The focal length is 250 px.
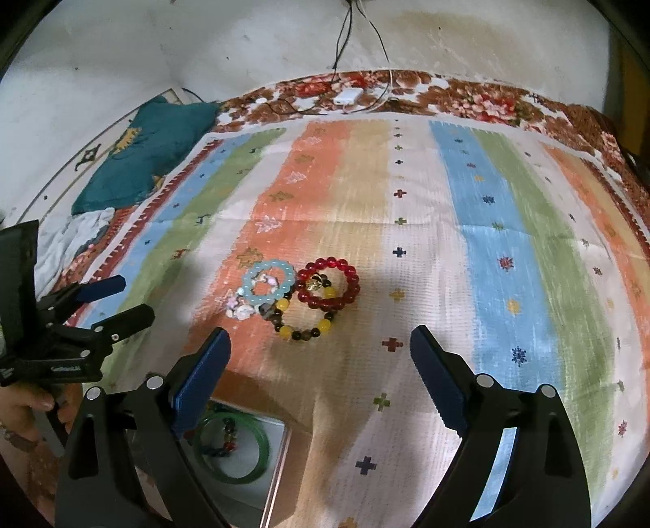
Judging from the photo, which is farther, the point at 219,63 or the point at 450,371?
the point at 219,63

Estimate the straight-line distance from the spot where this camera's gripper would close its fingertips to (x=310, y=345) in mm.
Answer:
114

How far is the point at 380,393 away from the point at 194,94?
139.5cm

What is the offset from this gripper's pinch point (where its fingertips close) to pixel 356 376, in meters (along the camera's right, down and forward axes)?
(0.028, 0.062, 0.077)

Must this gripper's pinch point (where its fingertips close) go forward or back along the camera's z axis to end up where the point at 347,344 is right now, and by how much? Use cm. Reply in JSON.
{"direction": "forward", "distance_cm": 10.0}

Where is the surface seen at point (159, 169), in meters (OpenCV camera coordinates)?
(-0.476, -0.278, 0.568)

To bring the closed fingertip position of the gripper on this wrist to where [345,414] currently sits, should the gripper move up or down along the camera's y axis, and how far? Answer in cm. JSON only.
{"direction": "down", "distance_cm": 8.9}

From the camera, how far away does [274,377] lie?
219mm

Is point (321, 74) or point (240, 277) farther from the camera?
point (321, 74)

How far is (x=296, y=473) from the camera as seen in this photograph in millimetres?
152

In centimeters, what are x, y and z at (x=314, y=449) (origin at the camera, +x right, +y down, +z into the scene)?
(-0.8, 15.4, 16.8)

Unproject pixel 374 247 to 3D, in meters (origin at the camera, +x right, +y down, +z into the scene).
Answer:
(0.062, -0.023, 0.299)

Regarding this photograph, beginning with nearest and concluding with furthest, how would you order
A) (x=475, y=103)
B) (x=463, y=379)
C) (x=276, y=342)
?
(x=463, y=379) → (x=276, y=342) → (x=475, y=103)

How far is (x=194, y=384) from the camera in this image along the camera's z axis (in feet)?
0.240

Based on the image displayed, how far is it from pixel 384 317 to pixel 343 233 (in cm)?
13.0

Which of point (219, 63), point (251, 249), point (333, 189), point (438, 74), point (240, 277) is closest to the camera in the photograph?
point (240, 277)

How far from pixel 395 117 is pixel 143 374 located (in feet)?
2.435

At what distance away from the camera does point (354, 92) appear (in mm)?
696

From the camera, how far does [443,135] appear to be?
466 millimetres

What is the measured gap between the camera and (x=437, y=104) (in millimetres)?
576

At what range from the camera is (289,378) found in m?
0.216

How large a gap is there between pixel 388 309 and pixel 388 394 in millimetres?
87

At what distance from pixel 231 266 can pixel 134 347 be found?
0.185 meters

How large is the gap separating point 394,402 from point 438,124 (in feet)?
2.029

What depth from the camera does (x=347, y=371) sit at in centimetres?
21.1

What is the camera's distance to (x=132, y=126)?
66.2 cm

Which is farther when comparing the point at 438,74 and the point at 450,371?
the point at 438,74
